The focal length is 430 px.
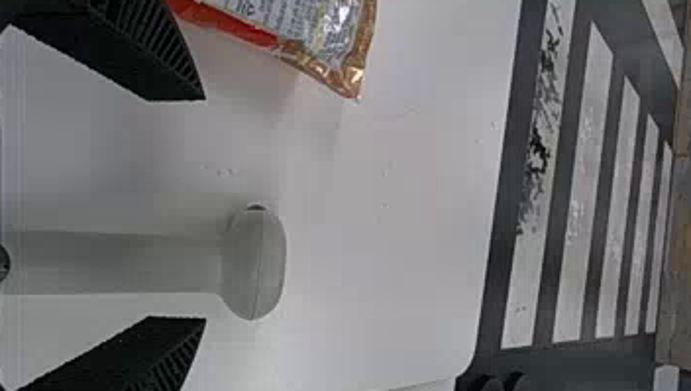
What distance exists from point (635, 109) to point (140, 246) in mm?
4638

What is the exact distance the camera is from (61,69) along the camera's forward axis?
23.1cm

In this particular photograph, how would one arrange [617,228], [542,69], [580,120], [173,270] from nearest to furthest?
[173,270], [542,69], [580,120], [617,228]

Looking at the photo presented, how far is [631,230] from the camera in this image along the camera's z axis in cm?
395.9

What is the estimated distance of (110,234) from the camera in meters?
0.248

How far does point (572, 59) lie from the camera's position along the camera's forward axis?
2.740 m

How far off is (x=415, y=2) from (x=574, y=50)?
9.256 feet

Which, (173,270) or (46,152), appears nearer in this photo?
(46,152)

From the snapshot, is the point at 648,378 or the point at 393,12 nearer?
the point at 393,12

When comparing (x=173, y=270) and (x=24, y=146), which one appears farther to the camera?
(x=173, y=270)

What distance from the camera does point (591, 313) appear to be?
10.689 feet

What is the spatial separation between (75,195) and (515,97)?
7.522ft

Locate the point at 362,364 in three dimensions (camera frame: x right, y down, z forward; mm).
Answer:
(16, 160, 398)

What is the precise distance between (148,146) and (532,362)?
279.1cm

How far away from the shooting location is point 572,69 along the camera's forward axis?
2748 mm

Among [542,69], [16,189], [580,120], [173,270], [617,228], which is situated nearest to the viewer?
[16,189]

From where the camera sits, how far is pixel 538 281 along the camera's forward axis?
8.251 feet

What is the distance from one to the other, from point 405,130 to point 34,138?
304 mm

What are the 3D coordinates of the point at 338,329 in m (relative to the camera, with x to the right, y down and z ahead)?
(-0.006, 0.119, 0.376)

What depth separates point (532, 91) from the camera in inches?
92.92

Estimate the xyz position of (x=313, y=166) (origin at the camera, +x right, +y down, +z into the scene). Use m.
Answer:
(-0.026, -0.024, 0.349)

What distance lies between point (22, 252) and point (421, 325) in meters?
0.362

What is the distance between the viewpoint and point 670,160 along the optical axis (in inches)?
201.95
